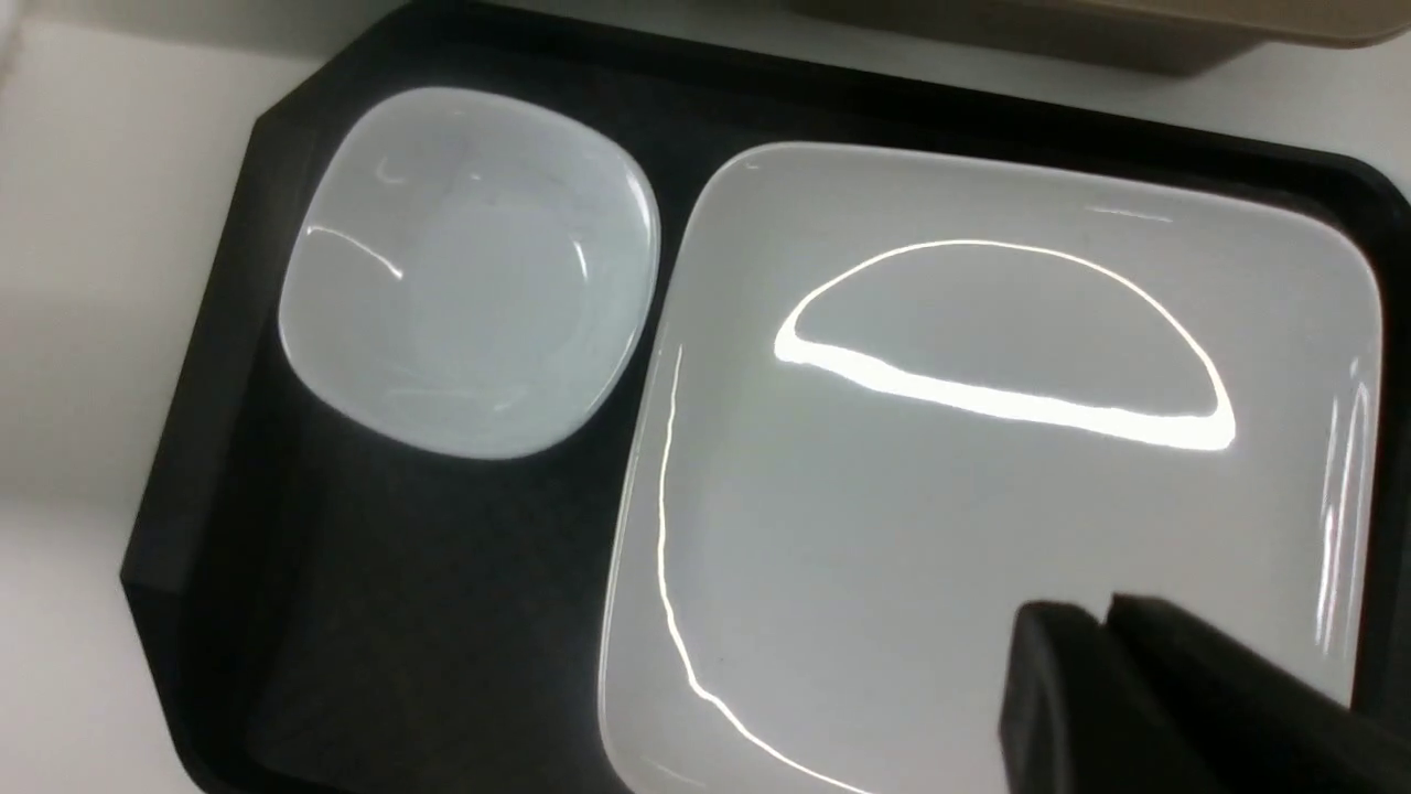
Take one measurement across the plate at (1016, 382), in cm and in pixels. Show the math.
True span ≈ 25.2 cm
Edges: (632, 459), (1366, 526)
Apparent span = √((1366 - 632)² + (526 - 459)²) = 737 px
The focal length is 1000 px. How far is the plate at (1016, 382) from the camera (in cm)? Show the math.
Distance from the camera = focal length × true span / apparent span = 1000 × 25.2 / 737 = 34.2 cm
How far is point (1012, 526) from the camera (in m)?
0.350
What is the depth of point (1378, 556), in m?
0.339
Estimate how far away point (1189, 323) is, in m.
0.355
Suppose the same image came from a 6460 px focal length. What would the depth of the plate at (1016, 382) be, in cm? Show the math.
Distance from the camera = focal length × true span / apparent span = 6460 × 25.2 / 737 = 220.9 cm
